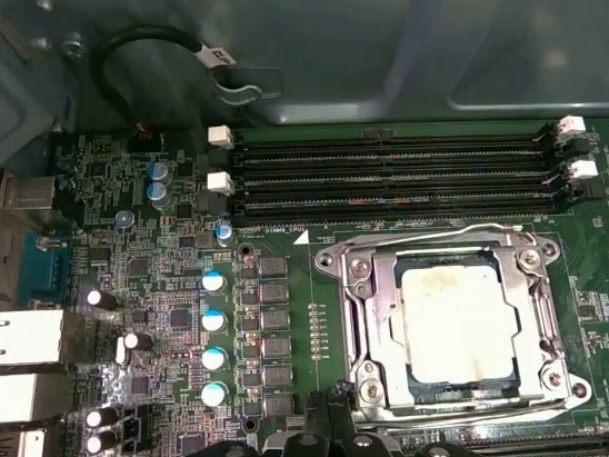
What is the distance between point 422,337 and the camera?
166mm

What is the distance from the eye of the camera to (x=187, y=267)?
17.8cm

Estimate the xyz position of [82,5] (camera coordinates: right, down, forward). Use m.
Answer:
(-0.066, -0.067, 0.131)

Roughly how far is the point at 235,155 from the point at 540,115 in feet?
0.464

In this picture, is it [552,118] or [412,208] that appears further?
[552,118]

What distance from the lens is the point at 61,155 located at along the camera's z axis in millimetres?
189

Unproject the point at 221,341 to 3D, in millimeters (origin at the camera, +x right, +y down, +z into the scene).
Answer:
(-32, 44, 169)

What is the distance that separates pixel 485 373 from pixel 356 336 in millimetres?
49

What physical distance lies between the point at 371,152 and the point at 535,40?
0.073 metres

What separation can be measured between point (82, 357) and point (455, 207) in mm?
160

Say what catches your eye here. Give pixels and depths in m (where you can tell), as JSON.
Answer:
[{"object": "thin wire lever", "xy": [435, 234]}, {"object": "cpu", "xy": [458, 320], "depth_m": 0.168}, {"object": "motherboard", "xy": [278, 300], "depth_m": 0.170}]

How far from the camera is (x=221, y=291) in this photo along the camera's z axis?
0.174m

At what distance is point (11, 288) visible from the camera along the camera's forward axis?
155 millimetres

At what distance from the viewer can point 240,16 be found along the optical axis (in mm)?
143

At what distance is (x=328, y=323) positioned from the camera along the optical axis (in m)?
0.173

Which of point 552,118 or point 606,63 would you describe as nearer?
point 606,63

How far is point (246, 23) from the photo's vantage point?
0.146 m

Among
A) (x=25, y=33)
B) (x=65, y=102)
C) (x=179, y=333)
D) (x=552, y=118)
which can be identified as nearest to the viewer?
(x=25, y=33)
